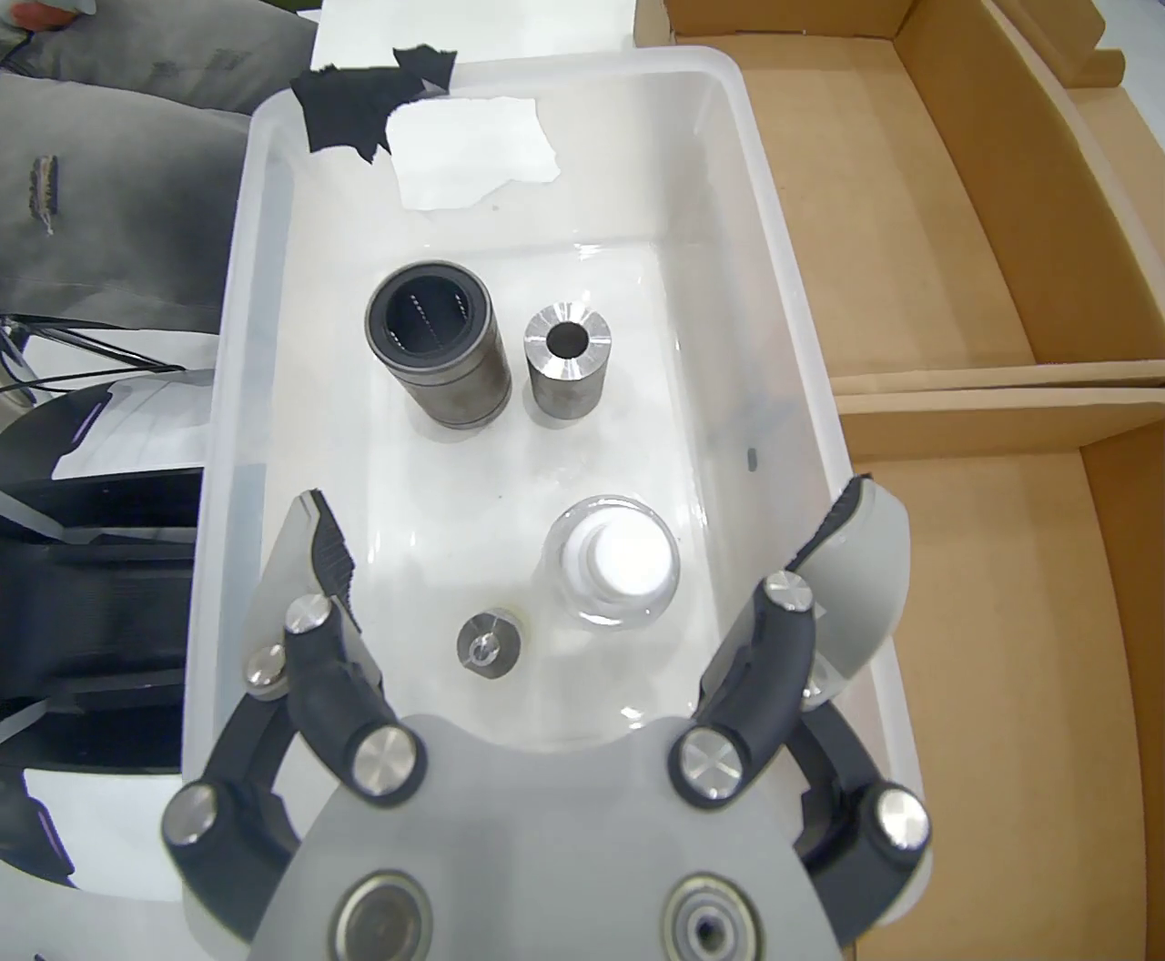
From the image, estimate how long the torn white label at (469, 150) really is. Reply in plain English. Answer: In the real world, the longest dimension of the torn white label at (469, 150) is about 0.072 m.
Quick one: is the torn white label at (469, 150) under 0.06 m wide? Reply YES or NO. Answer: YES.
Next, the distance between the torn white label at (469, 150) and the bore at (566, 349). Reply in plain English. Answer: The distance separating the torn white label at (469, 150) and the bore at (566, 349) is roughly 0.103 m.
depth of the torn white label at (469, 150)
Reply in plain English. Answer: The depth at the torn white label at (469, 150) is 0.196 m.
